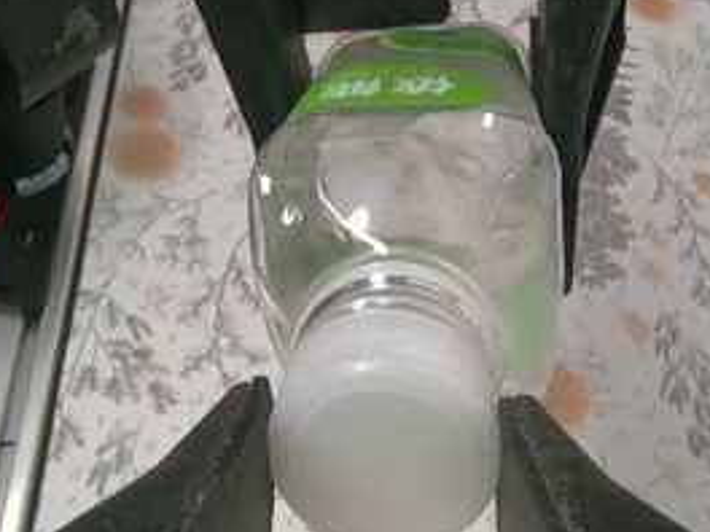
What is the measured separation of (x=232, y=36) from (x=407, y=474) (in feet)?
0.385

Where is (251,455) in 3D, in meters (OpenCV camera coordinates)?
(-0.012, 0.022, 0.125)

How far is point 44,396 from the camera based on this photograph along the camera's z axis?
0.521m

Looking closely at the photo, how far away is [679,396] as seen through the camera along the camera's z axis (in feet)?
1.934

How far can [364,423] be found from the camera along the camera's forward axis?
144mm

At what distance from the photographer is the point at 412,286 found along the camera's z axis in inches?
6.27

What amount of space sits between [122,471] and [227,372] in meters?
0.075

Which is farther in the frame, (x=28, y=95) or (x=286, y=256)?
(x=28, y=95)

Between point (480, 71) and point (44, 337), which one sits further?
point (44, 337)

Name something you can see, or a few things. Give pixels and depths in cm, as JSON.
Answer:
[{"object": "cap", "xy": [383, 423], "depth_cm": 14.3}]

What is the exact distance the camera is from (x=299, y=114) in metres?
0.201

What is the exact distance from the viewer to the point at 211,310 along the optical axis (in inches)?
22.30

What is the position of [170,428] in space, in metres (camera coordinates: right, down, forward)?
(-0.090, 0.080, 0.523)

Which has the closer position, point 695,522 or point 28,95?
point 28,95

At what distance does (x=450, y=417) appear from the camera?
0.143m

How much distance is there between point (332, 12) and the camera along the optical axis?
0.264 metres

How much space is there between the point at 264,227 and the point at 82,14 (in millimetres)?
347

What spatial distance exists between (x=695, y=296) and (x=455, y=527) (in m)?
0.524
